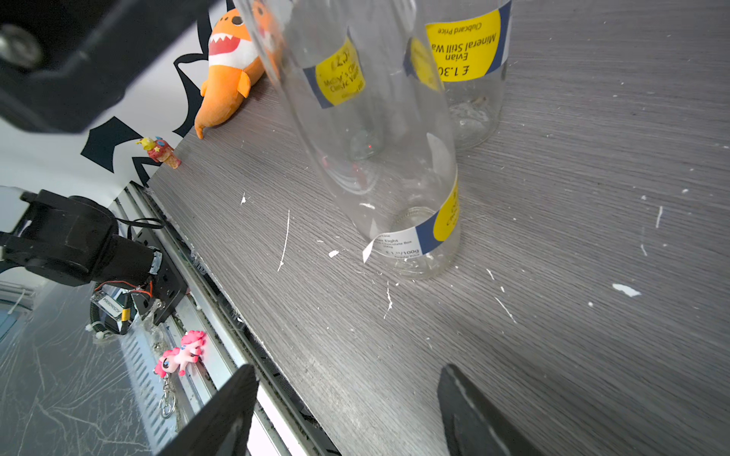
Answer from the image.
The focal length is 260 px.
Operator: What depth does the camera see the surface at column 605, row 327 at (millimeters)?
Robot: ~160 mm
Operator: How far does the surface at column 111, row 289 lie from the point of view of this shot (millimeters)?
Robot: ~366 mm
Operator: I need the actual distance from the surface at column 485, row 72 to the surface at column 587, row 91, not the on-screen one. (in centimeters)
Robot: ~12.5 cm
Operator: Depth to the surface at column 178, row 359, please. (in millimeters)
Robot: ~283 mm
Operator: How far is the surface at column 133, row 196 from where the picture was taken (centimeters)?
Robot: ~54.2 cm
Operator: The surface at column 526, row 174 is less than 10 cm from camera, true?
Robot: no
